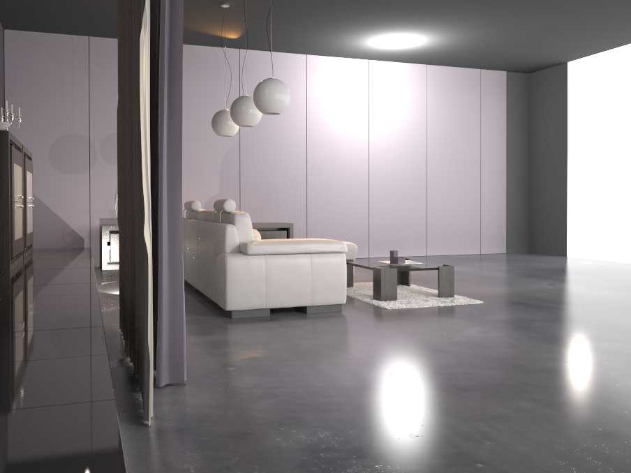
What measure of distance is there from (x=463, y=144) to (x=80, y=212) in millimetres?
5875

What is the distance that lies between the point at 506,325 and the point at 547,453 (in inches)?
86.7

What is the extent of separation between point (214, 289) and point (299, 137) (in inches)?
183

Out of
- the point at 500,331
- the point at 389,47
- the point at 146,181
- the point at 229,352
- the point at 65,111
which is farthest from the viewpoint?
the point at 389,47

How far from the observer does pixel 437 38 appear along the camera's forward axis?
8.10 metres

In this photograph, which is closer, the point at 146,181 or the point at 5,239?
the point at 146,181

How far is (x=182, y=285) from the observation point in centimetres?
274

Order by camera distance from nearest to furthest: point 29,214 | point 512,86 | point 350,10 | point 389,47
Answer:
1. point 29,214
2. point 350,10
3. point 389,47
4. point 512,86

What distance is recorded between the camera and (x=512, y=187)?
10.3 meters

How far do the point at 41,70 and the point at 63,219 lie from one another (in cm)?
191

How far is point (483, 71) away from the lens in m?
9.98

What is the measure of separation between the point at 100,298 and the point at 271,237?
3346mm

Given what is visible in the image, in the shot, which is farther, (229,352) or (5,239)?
(5,239)

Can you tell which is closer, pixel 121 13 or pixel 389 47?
pixel 121 13

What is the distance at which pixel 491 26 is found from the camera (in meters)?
7.55

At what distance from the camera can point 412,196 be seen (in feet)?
31.6

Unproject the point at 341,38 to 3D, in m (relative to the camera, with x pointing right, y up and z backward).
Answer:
(0.34, 2.61, -8.03)

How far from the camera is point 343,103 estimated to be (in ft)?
30.0

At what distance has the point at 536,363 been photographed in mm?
3201

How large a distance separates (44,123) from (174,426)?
6.53m

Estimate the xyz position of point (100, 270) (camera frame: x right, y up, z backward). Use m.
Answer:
(-2.68, -0.42, -7.66)

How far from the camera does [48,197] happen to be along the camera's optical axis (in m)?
7.78

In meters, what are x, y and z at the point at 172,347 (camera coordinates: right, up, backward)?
(-0.63, -0.49, -2.75)
